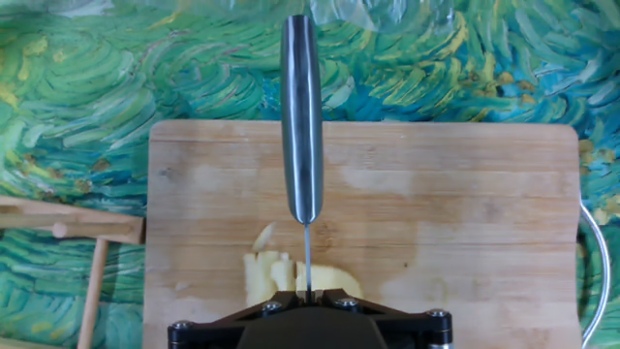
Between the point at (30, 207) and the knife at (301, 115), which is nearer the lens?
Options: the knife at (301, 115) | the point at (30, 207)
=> the knife at (301, 115)
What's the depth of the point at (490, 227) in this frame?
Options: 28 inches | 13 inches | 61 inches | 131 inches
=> 13 inches
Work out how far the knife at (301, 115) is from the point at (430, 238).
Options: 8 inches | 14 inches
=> 8 inches
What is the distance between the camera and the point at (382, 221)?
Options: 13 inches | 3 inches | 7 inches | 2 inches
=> 13 inches
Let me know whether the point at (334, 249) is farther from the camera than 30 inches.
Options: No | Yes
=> No
